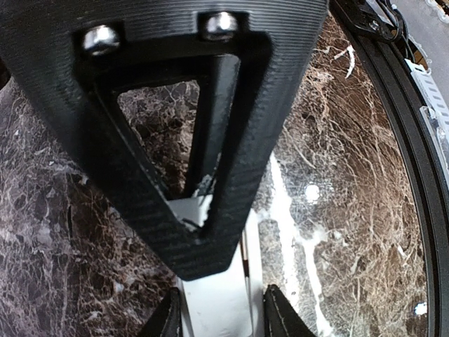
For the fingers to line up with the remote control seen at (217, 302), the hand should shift 0.3 cm to the left.
